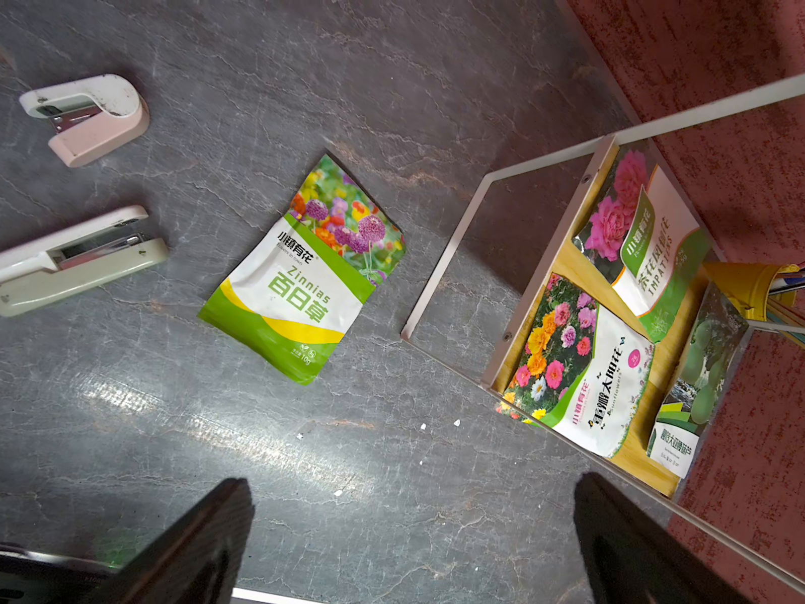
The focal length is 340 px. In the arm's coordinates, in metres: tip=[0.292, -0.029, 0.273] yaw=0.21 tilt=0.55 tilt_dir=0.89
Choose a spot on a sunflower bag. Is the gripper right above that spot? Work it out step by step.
Sunflower bag: pixel (286, 303)
Where the gripper would land: (297, 321)
Error right in the picture ≈ -0.009 m
Error up in the picture ≈ 0.017 m
Picture right, in the arm's axes = (cos(yaw), sin(yaw)) = (cos(0.21), sin(0.21)) = (0.978, 0.208)
Picture up, in the arm's axes = (-sin(yaw), cos(yaw)) = (-0.208, 0.978)
Move = error right × picture right + error up × picture up = -0.009 × (0.978, 0.208) + 0.017 × (-0.208, 0.978) = (-0.012, 0.015) m
Goal = tip + move = (0.292, -0.029) + (-0.012, 0.015) = (0.280, -0.014) m
Length of the move = √((-0.012)² + 0.015²) = 0.019 m
Lined up (within 0.02 m)? 0.019 < 0.02, so yes
